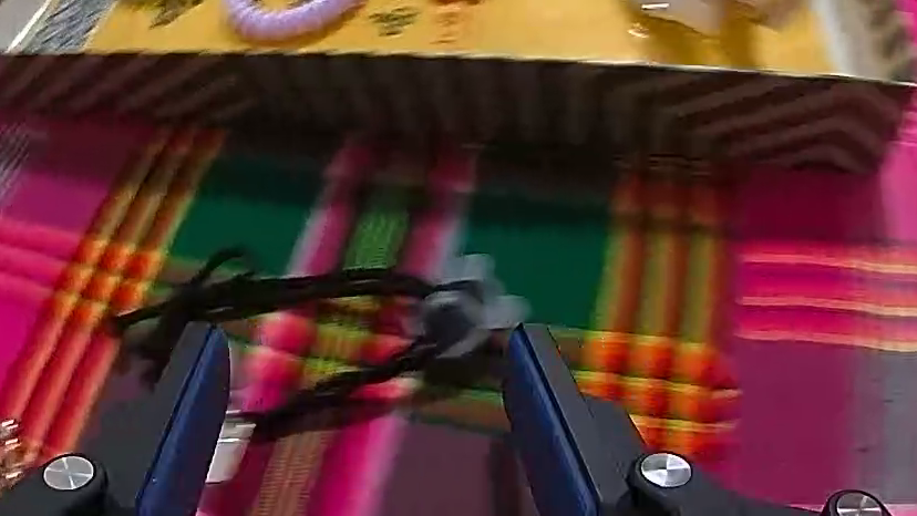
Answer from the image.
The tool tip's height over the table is 2 centimeters.
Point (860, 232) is 0 centimeters above the table.
